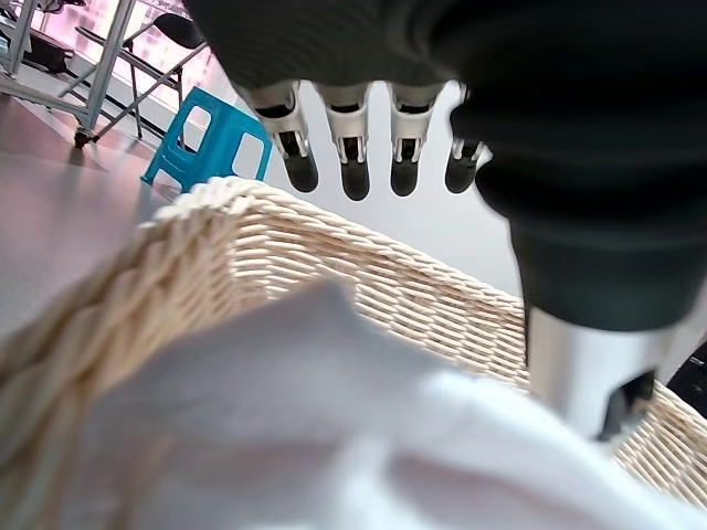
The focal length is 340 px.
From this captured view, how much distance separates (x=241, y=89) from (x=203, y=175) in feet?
3.898

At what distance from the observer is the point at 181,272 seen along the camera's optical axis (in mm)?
163

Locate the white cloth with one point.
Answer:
[333,442]

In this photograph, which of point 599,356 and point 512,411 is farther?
point 512,411

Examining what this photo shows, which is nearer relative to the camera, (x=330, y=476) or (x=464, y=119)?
(x=464, y=119)

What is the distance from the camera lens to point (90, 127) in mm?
1187

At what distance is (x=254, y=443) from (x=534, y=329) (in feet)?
0.368

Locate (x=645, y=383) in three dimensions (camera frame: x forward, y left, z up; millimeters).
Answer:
(74, -60, -21)

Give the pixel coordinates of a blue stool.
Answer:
(210, 137)

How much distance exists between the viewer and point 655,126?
48 millimetres

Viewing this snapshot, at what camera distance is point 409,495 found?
0.129 m

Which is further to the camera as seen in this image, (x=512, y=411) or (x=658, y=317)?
(x=512, y=411)

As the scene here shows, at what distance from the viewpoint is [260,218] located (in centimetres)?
20.8

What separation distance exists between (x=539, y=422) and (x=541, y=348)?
0.045m

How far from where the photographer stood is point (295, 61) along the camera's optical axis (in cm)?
7.4

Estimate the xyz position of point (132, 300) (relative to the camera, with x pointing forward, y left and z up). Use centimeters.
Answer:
(12.7, 8.4, -0.6)

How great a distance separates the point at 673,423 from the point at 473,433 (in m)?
0.218

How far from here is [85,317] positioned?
0.111 meters

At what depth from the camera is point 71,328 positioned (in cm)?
10.7
